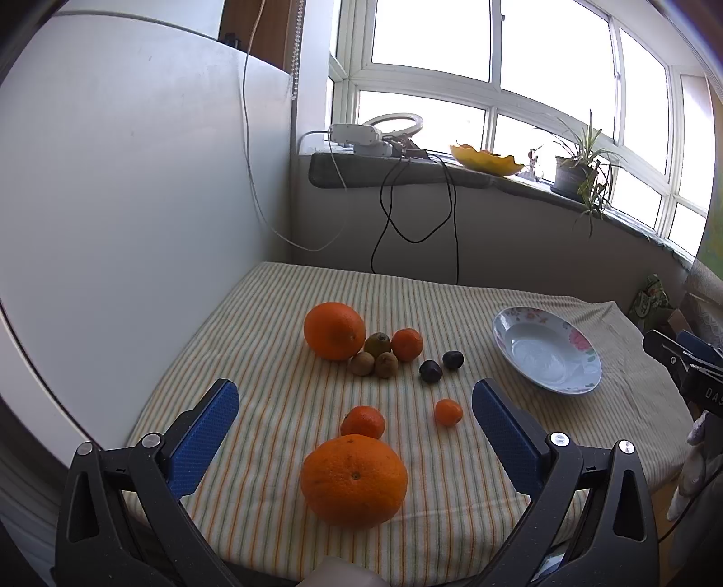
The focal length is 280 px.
| the tiny mandarin at pixel (448, 412) distance to camera | 9.1 inches |
| the white panel at pixel (136, 203) range from camera | 7.4 inches |
| range to the point at (366, 114) | 44.4 inches |
| farther target (the small mandarin at pixel (363, 422), the point at (385, 145)) | The point at (385, 145) |
| estimated 3D distance, the white panel at pixel (136, 203) to the small mandarin at pixel (363, 422) | 11.1 inches |
